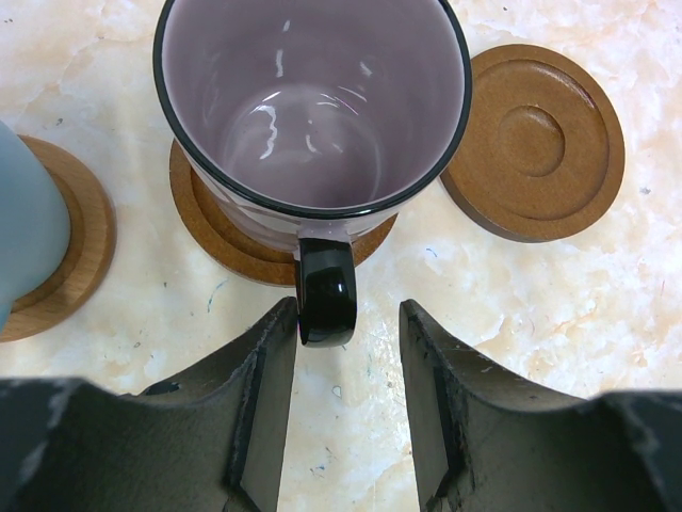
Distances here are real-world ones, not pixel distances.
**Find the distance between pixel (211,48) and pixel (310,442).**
Straight line: 6.5 inches.

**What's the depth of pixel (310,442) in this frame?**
Around 7.5 inches.

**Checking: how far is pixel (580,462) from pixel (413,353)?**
Roughly 3.1 inches in a straight line.

